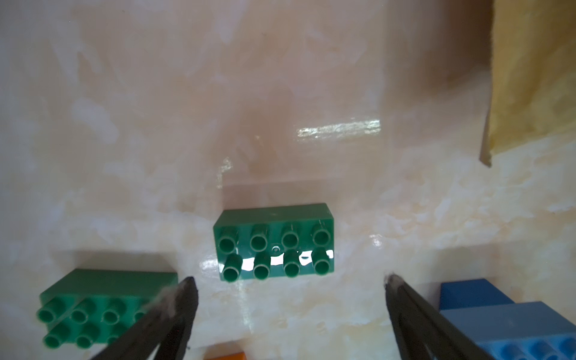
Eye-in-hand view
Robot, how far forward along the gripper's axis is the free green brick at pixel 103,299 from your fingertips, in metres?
0.008
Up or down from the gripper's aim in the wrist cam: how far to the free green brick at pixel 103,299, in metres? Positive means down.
0.019
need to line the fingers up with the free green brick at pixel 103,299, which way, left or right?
left
